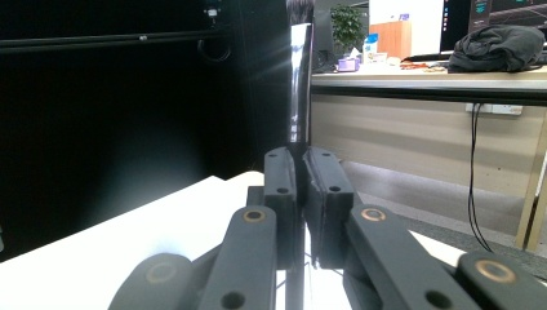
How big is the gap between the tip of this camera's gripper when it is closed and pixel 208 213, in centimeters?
37.9

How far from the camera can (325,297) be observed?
0.28 m

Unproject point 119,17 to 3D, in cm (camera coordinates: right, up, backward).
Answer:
(-61.8, 55.1, -111.9)

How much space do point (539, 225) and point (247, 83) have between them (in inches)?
55.50

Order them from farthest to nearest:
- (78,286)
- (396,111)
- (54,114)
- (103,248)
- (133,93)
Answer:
(396,111) > (133,93) > (54,114) > (103,248) > (78,286)

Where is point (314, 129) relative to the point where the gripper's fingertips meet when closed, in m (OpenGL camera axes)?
(0.246, 0.159, -1.631)

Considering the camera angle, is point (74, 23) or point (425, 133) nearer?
point (74, 23)

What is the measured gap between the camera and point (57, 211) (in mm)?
1069

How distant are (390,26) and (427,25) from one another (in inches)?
15.38

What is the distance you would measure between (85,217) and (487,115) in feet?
5.43

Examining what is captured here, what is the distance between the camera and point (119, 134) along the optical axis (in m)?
1.17

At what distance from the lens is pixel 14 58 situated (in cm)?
92.7

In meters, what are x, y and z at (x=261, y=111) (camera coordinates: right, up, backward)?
(-0.061, 0.219, -1.444)

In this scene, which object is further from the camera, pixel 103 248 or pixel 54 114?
pixel 54 114

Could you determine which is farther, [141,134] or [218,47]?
[218,47]

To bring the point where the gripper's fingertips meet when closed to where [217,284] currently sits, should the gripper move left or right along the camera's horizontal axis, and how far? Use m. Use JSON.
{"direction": "left", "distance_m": 0.018}

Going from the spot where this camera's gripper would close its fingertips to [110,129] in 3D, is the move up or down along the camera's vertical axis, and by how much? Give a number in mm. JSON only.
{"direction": "up", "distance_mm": 108}

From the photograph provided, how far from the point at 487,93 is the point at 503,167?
1.714 ft

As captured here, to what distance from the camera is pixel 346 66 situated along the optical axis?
1617 millimetres

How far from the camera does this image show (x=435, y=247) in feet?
1.18

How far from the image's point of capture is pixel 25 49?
93.1 centimetres

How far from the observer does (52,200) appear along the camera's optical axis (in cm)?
105.1

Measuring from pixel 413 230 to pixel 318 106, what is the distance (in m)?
0.84

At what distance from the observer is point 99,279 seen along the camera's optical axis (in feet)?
1.13

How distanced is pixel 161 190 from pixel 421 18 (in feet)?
10.34

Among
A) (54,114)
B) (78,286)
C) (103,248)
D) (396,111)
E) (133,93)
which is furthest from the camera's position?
(396,111)

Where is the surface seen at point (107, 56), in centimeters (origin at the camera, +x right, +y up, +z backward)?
(-65.9, 39.1, -110.9)
